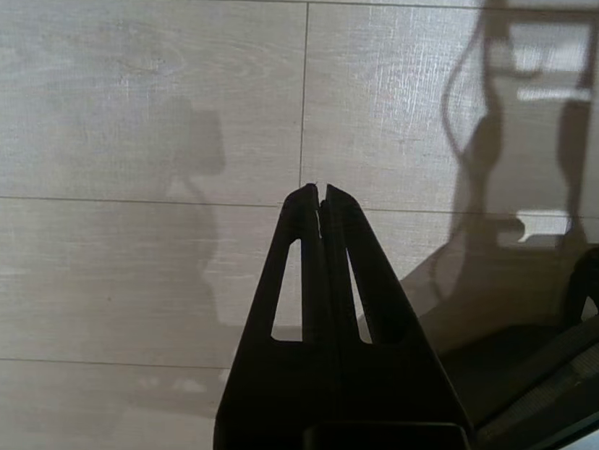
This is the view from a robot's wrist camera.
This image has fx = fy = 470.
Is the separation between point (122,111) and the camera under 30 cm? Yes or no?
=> no
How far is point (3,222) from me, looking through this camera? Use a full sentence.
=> From the viewpoint of this photo, point (3,222) is 49.5 cm away.
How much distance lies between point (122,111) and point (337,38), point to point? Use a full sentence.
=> The distance separating point (122,111) and point (337,38) is roughly 22.3 cm.
